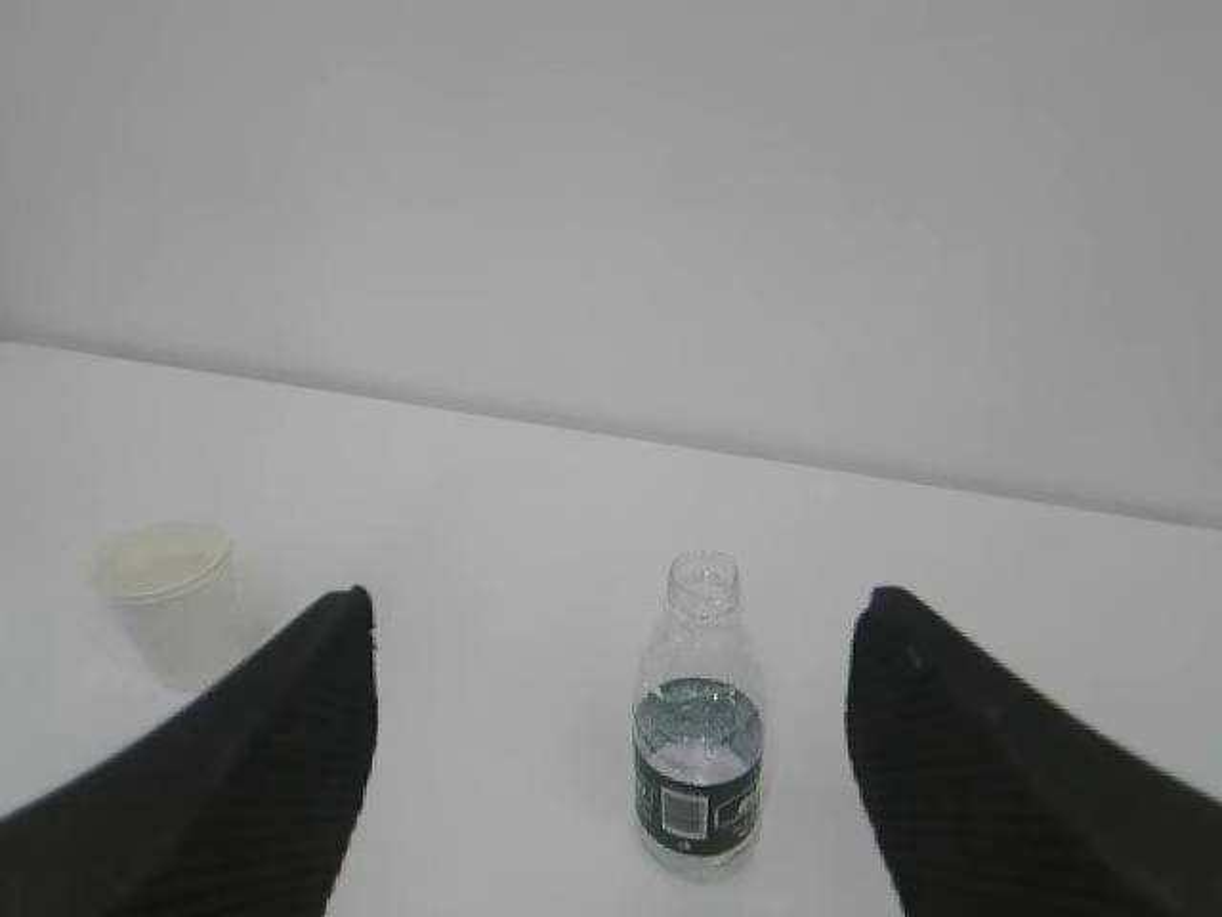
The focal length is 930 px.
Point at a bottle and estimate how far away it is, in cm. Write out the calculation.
Position in the image: (697, 705)
Edge pixels: (634, 716), (762, 716)
Apparent span = 762 - 634 = 128 px
True span ≈ 5.1 cm
Distance = focal length · true span / apparent span = 930 · 5.1 / 128 = 37.1 cm
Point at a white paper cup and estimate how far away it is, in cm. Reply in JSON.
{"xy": [167, 577], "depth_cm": 48.1}
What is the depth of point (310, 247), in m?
0.75
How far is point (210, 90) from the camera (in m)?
0.69
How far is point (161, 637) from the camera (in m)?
0.49
